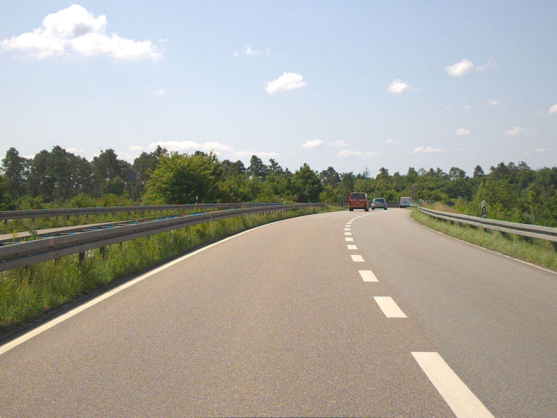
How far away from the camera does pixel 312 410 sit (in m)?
8.34

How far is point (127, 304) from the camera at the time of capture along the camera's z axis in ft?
52.3

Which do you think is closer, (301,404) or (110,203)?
(301,404)

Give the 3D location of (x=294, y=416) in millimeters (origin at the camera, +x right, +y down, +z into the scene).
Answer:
(110, 1415, 8218)

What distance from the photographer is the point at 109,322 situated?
13.8 m

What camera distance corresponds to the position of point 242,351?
37.2 ft

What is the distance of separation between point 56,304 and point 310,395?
272 inches

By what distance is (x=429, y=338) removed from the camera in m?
12.7

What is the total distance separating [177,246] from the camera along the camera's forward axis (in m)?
27.5

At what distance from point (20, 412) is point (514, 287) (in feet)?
42.3

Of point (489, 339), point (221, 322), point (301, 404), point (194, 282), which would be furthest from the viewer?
point (194, 282)

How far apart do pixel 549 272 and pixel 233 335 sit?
1255 centimetres

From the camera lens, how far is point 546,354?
11.5m

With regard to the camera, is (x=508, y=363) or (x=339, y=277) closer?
(x=508, y=363)

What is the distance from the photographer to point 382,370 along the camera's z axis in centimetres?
1039

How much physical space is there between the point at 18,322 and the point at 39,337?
78 centimetres

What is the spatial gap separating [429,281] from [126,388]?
469 inches

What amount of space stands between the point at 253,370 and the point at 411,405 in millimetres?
1971

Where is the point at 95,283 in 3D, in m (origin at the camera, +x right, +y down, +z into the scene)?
(-2.70, 1.08, 17.55)

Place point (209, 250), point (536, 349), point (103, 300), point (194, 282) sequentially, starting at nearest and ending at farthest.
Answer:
point (536, 349) < point (103, 300) < point (194, 282) < point (209, 250)

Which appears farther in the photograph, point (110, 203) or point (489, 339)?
point (110, 203)

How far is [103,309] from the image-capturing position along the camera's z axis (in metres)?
15.2

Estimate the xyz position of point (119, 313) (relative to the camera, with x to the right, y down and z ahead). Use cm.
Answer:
(-196, 128, 1475)
